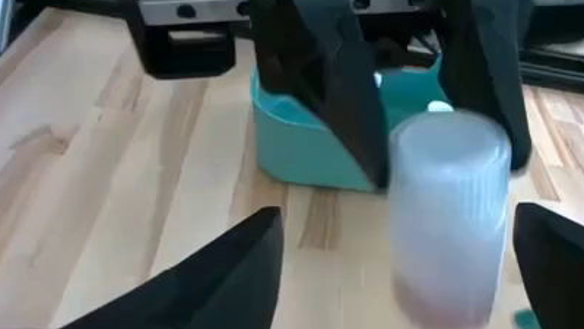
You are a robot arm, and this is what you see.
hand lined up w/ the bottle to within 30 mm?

yes

